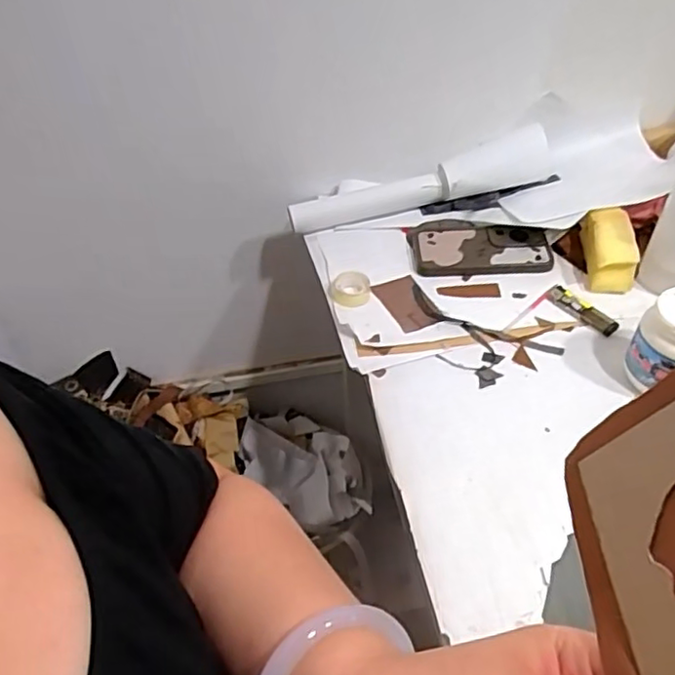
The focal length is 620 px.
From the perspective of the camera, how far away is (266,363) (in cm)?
105.6

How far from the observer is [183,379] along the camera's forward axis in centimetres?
105.5

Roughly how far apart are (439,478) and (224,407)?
56.7 centimetres

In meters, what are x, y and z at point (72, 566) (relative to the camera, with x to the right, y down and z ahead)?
(-0.104, 0.090, 0.250)

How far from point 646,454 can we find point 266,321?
81.8 cm

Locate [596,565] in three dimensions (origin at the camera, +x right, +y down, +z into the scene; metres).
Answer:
(0.099, 0.087, 0.228)

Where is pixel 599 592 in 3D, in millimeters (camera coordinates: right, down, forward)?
(98, 95, 224)

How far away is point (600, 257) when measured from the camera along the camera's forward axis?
0.68 metres

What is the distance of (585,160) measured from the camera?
0.82 m

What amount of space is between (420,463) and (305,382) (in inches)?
22.60

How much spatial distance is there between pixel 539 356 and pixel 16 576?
52.7 cm

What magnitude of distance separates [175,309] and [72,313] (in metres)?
0.14

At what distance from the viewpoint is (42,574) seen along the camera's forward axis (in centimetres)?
23.8

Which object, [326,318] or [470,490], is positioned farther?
[326,318]

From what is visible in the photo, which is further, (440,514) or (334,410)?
(334,410)

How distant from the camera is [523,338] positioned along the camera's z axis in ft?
2.13

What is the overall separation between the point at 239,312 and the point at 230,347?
0.07m

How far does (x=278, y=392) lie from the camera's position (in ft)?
3.66

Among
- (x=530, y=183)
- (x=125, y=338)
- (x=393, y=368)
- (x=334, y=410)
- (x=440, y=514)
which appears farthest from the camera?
(x=334, y=410)

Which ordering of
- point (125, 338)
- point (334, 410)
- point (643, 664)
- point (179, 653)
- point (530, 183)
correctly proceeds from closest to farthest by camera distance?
point (643, 664) < point (179, 653) < point (530, 183) < point (125, 338) < point (334, 410)

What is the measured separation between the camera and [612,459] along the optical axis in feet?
0.76

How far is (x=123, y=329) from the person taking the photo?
963 mm

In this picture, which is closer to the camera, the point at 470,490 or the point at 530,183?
the point at 470,490
